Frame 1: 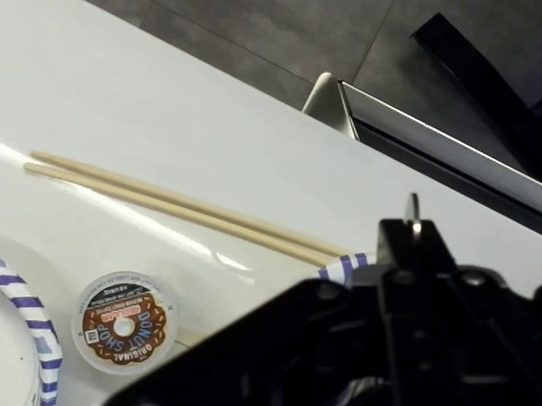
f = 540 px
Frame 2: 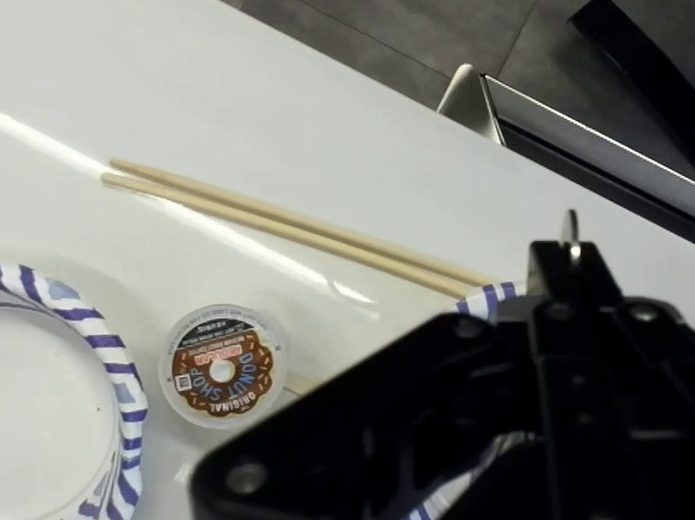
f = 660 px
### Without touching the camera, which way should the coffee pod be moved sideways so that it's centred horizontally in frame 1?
right

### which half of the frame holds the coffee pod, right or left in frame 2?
left

